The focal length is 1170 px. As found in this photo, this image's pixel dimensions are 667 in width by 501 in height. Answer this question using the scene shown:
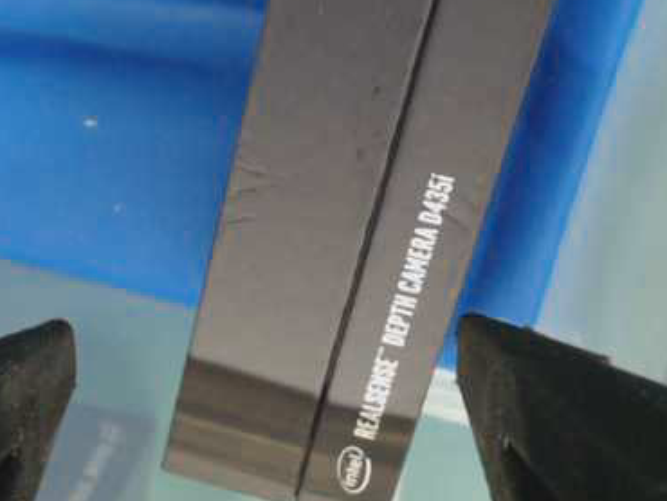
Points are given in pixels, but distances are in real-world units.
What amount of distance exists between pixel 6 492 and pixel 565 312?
214 millimetres

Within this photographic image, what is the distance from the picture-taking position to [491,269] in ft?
1.092

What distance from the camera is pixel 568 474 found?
11.9cm

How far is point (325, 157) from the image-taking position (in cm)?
23.3

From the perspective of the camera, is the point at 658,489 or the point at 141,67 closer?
the point at 658,489

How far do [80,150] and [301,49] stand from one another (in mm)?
125

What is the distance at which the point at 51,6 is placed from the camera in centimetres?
32.2

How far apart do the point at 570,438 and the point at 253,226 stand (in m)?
0.130

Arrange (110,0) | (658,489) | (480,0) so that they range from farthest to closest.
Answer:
(110,0) > (480,0) > (658,489)

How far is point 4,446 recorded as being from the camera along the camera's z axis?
0.136 metres

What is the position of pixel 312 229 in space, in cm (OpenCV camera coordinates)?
(-0.4, -0.4, 23.8)

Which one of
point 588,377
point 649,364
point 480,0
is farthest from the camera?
point 649,364

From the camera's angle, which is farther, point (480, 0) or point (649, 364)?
point (649, 364)

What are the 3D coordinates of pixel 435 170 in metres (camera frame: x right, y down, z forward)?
(0.020, -0.016, 0.232)

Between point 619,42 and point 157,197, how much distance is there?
13.2 centimetres

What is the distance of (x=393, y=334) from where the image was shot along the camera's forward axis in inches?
9.58

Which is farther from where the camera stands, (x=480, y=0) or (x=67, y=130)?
(x=67, y=130)

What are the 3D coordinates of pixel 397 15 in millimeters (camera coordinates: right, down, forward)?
(12, -44, 223)

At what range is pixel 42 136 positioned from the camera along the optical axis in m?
0.333

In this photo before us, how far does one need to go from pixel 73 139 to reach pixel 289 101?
0.398ft

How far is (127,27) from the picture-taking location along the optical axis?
32.2cm

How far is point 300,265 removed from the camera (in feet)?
0.790
